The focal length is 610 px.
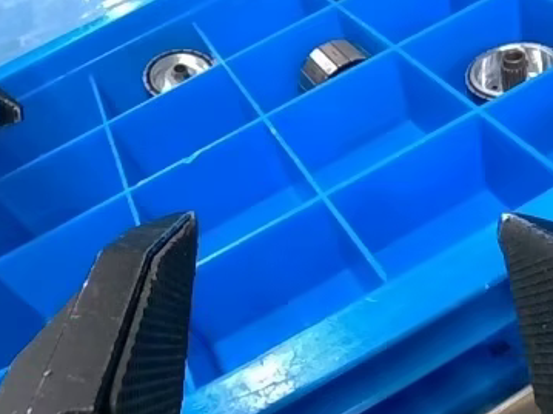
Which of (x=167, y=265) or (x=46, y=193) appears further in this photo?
(x=46, y=193)

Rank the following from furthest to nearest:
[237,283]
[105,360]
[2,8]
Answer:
[2,8], [237,283], [105,360]

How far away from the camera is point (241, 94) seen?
0.789ft

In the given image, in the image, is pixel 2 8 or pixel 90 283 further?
pixel 2 8

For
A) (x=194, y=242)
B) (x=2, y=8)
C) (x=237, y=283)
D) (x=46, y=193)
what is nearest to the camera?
(x=194, y=242)

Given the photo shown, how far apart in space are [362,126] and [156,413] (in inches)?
6.45

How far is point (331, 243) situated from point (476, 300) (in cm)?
6.5

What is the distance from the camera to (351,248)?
16.6 centimetres

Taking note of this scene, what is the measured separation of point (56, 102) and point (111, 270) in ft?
0.681

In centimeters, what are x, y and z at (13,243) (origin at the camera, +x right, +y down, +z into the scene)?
(-9.4, 1.3, 21.9)

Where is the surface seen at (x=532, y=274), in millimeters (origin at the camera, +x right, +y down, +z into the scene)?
(39, 10, 93)

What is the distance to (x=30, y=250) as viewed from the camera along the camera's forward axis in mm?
198

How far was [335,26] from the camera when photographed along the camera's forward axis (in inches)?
9.64

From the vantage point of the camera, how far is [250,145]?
21.0cm

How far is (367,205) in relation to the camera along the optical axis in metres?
0.180

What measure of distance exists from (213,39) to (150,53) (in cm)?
2.9

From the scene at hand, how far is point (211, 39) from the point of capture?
27.1 centimetres

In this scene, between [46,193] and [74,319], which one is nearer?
[74,319]

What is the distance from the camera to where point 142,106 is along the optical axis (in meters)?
0.234

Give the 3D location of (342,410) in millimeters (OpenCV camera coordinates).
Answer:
(14, 41, 125)

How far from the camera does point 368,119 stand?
22.1 centimetres

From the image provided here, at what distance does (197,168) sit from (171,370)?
131 mm
